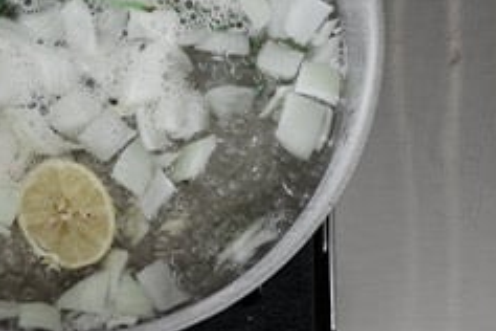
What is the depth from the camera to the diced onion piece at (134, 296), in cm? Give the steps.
Edge pixels: (129, 274), (129, 316)
Physical size parallel to the image plane ≈ 3.1 cm
Apparent size = 316 - 274 = 42 px
Focal length ≈ 1360 px
Depth = focal length · physical size / apparent size = 1360 · 3.1 / 42 = 100.4 cm
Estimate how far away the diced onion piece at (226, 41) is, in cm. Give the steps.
Edge pixels: (195, 44), (250, 44)
Physical size parallel to the image plane ≈ 4.2 cm
Apparent size = 250 - 195 = 55 px
Depth = focal length · physical size / apparent size = 1360 · 4.2 / 55 = 103.9 cm
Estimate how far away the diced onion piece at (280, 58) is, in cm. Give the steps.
Edge pixels: (258, 51), (298, 71)
Physical size parallel to the image plane ≈ 3.4 cm
Apparent size = √((298 - 258)² + (71 - 51)²) = 45 px
Depth = focal length · physical size / apparent size = 1360 · 3.4 / 45 = 102.8 cm
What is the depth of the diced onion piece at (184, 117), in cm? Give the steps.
Edge pixels: (153, 114), (208, 114)
Physical size parallel to the image plane ≈ 4.1 cm
Apparent size = 208 - 153 = 55 px
Depth = focal length · physical size / apparent size = 1360 · 4.1 / 55 = 101.4 cm
